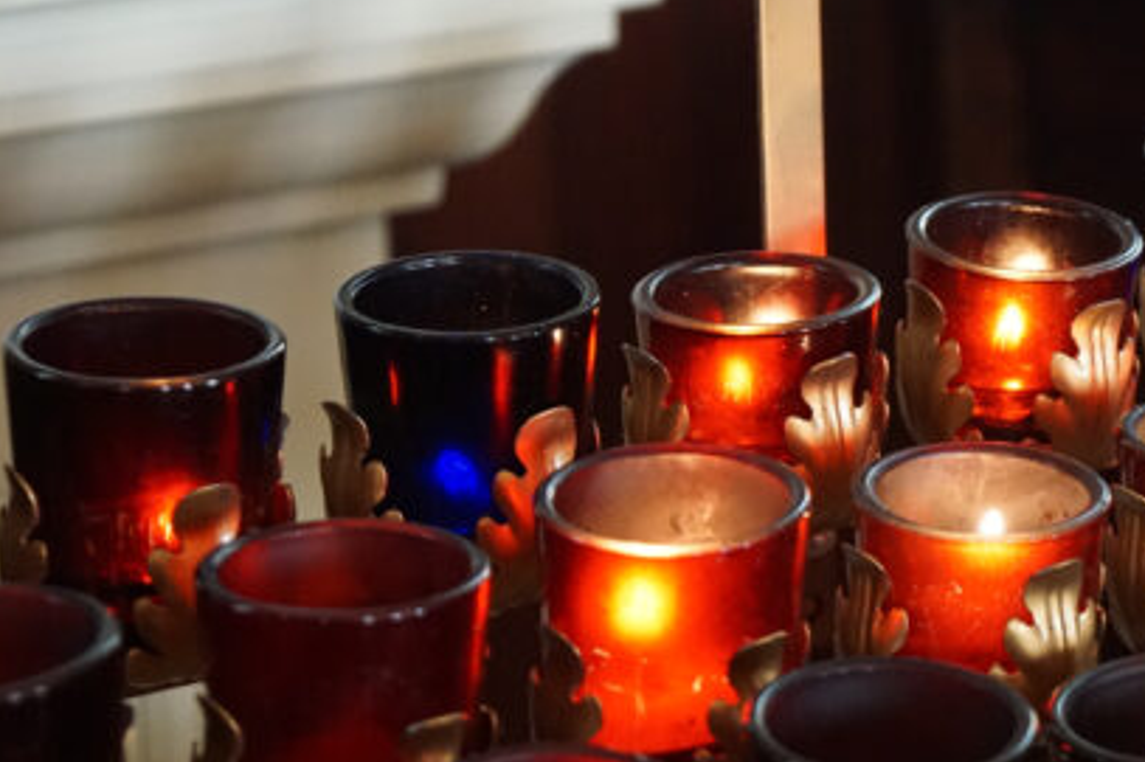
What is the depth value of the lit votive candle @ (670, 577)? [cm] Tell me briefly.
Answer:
It's roughly 100.2 cm from the lens.
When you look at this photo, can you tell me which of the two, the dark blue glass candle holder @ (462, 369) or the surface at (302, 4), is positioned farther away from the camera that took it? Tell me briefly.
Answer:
The surface at (302, 4), I'd say.
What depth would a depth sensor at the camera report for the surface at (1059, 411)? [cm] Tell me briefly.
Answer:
About 115.5 cm from the camera.
